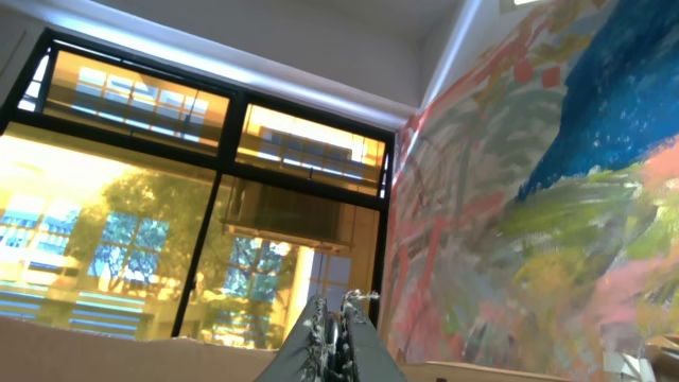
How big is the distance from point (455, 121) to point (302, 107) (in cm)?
106.7

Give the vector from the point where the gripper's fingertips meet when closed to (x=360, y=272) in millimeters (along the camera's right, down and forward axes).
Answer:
(131, 498, 2183)

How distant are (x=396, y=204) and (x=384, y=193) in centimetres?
19.0

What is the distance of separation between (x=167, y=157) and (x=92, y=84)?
63.1 centimetres

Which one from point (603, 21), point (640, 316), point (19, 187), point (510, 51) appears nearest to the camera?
point (640, 316)

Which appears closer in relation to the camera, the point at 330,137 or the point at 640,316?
the point at 640,316

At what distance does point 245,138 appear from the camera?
7.502ft

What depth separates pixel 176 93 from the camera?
2.22 metres

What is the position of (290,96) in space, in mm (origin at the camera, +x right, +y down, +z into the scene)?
(-339, -644, 2324)

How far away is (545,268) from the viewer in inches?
43.79

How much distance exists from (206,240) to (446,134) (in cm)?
153.3

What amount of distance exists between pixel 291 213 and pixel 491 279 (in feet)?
4.30

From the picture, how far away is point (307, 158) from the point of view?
2.38 meters

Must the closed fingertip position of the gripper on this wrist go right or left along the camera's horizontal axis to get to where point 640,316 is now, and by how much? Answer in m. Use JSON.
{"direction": "right", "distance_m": 0.737}

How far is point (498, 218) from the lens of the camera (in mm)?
1373

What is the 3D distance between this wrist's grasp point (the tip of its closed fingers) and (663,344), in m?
1.05

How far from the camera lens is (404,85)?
2271mm

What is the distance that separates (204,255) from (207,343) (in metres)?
1.73

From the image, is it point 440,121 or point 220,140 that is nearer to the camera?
point 440,121

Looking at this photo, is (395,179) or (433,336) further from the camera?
(395,179)

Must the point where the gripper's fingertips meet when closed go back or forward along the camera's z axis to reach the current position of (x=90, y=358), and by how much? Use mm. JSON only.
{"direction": "forward", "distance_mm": 317}

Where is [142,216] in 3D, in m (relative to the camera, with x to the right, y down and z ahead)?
(-1.164, 0.150, 2.018)

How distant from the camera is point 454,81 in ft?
6.35

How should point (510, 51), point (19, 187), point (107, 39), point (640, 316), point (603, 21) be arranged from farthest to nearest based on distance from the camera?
point (107, 39)
point (19, 187)
point (510, 51)
point (603, 21)
point (640, 316)

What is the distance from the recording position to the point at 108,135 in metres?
2.05

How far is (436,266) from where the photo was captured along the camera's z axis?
1691mm

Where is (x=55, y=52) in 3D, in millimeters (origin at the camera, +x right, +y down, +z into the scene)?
(-1722, -841, 2063)
